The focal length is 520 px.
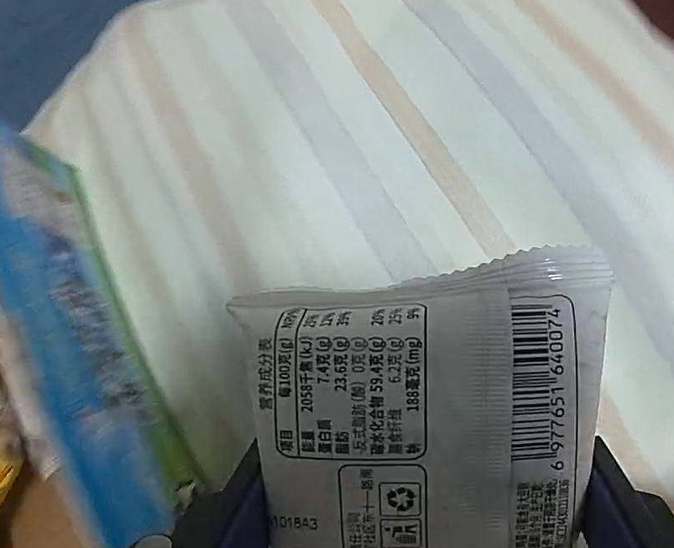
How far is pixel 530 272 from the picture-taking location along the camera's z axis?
97 millimetres

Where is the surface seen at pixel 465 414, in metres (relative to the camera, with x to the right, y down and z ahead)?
(0.024, 0.027, 0.094)

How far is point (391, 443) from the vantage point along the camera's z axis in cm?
9.6

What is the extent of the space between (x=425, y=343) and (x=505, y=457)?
2.8 cm

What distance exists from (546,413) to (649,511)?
0.03m

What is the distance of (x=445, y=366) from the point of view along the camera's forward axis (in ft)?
0.31

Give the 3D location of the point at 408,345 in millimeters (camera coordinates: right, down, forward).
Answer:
(13, 14, 97)

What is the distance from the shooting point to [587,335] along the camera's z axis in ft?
0.30

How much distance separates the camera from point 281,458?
10.0cm

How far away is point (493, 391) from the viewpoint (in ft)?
0.31

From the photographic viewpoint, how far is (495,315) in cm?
9.5

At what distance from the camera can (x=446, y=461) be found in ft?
0.31

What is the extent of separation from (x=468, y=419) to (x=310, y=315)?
3.7 centimetres

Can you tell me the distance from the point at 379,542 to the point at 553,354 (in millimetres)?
53

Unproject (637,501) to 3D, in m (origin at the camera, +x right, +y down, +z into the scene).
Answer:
(0.055, 0.042, 0.077)

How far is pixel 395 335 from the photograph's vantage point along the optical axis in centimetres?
9.8
